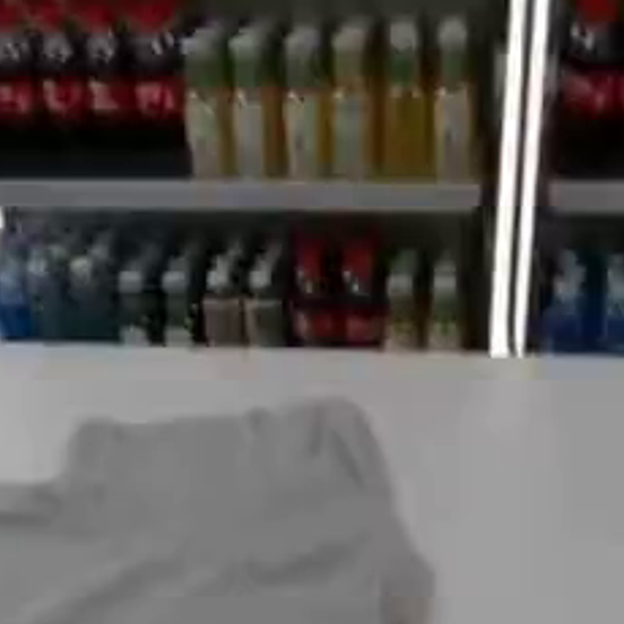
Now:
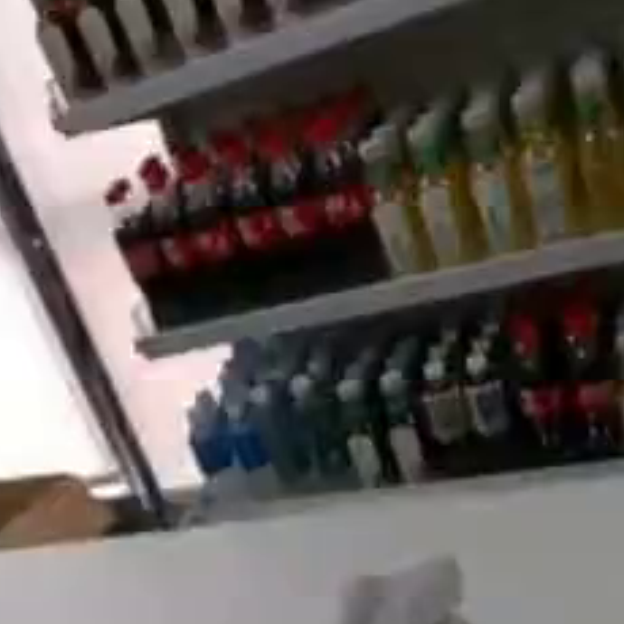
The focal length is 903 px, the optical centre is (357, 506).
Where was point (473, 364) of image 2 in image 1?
[256, 280]
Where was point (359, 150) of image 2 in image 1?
[180, 45]
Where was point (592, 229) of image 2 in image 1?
[384, 176]
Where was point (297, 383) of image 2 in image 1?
[77, 265]
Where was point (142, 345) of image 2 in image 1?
out of view
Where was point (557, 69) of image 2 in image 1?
[377, 21]
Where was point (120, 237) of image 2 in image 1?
out of view
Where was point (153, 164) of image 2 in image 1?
out of view
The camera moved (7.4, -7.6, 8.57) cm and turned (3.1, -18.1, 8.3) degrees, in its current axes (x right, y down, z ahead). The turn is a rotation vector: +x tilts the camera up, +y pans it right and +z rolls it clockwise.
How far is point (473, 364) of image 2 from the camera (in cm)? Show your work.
In image 1: (256, 280)
Lens distortion: small
With the camera's turn undone = (256, 280) rotated by (-3.1, 18.1, -8.3) degrees = (514, 326)
Parallax in x = 514 - 473 = 41 px
Pixels from centre = 514 - 357 = 157 px
Depth = (focal length × move right - pixels from centre × move ahead) / parallax = (903 × 7.4 - 157 × 8.57) / 41 = (6682.2 - 1345.49) / 41 = 5336.71 / 41 = 130.2 cm
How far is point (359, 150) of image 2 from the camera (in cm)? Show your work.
In image 1: (180, 45)
Lens distortion: small
With the camera's turn undone = (180, 45) rotated by (-3.1, 18.1, -8.3) degrees = (409, 123)
Parallax in x = 409 - 359 = 50 px
Pixels from centre = 409 - 357 = 52 px
Depth = (focal length × move right - pixels from centre × move ahead) / parallax = (903 × 7.4 - 52 × 8.57) / 50 = (6682.2 - 445.64) / 50 = 6236.56 / 50 = 124.7 cm
